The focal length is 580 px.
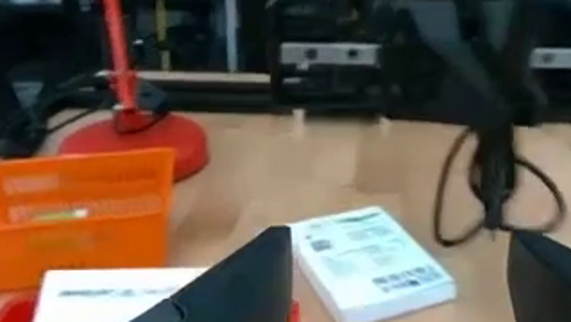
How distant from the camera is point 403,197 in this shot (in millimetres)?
531

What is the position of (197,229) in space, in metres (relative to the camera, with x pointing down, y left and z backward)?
(0.057, 0.071, -0.490)

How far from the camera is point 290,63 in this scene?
28.6 cm

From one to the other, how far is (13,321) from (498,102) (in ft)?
0.86

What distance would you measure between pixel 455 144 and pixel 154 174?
13.21 inches

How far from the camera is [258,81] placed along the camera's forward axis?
2.720 ft

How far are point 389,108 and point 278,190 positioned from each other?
0.28 m

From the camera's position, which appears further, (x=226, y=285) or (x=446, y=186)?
(x=446, y=186)

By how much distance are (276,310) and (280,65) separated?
209 mm

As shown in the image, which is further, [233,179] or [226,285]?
[233,179]

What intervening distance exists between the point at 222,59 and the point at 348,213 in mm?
691

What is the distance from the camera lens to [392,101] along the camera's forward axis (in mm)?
279

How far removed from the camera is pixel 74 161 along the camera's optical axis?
0.49m

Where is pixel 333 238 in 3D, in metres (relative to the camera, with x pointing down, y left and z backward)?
(0.059, -0.038, -0.440)

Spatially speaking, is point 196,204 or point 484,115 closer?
point 484,115

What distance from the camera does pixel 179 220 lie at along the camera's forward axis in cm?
50.7

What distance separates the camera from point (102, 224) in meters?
0.40

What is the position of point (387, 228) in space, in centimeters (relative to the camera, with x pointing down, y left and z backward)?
(5.2, -8.0, -44.9)

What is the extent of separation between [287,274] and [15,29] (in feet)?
8.96

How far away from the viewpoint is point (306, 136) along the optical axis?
2.210 ft

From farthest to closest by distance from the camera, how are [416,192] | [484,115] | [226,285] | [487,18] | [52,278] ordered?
1. [416,192]
2. [52,278]
3. [487,18]
4. [484,115]
5. [226,285]

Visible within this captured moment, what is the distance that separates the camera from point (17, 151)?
61.9cm

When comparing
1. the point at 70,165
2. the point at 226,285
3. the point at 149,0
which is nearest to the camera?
the point at 226,285
